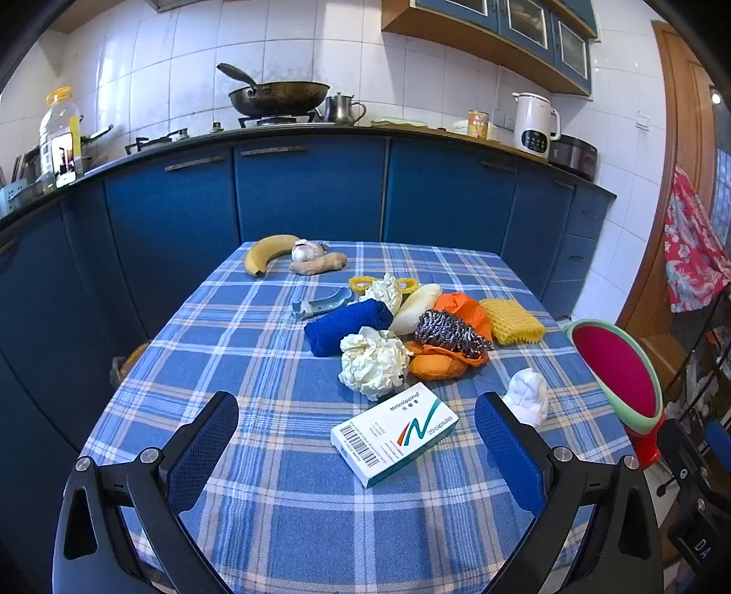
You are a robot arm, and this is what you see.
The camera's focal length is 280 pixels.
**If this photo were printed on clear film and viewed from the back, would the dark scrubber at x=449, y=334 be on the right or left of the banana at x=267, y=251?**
left

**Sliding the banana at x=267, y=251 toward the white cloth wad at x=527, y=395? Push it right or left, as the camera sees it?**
right

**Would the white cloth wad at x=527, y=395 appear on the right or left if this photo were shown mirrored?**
left

